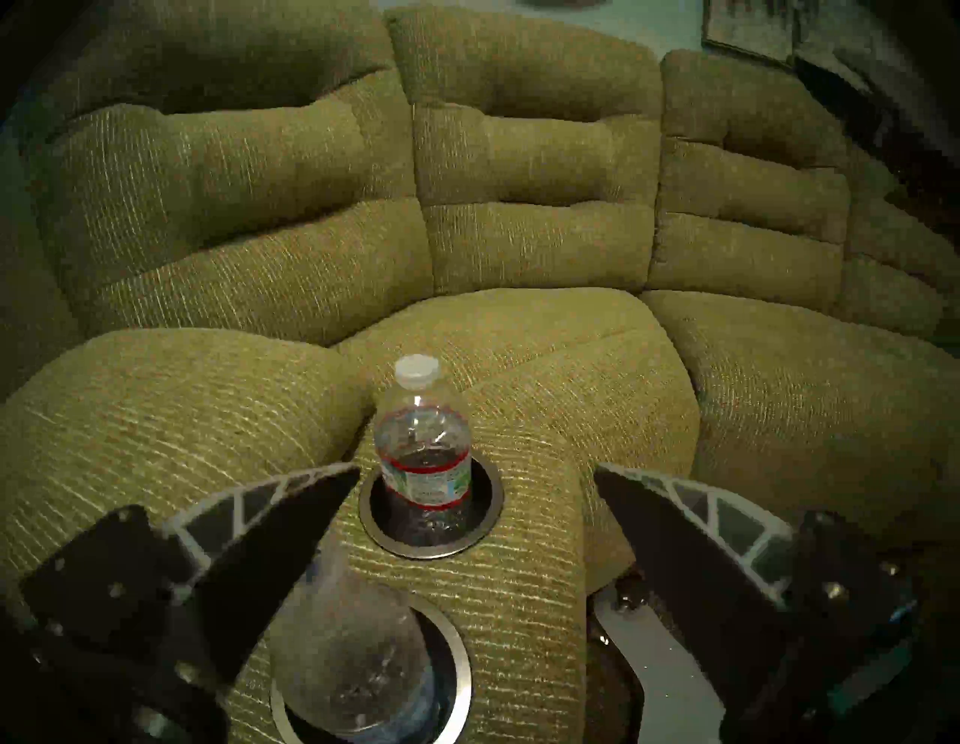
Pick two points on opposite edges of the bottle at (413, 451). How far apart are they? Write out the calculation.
Physical size ≈ 5.9 cm
Edge pixels: (378, 456), (470, 443)
Size in pixels = √((470 - 378)² + (456 - 443)²) = 93 px
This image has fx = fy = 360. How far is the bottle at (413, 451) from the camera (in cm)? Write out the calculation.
Distance = focal length · physical size / size in pixels = 360 · 5.9 / 93 = 22.8 cm
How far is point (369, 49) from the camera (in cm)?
60.0
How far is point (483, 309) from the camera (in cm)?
72.4
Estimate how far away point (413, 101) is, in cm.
71.1
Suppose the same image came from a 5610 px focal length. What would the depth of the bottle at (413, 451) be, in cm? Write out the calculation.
Distance = focal length · physical size / size in pixels = 5610 · 5.9 / 93 = 355.9 cm
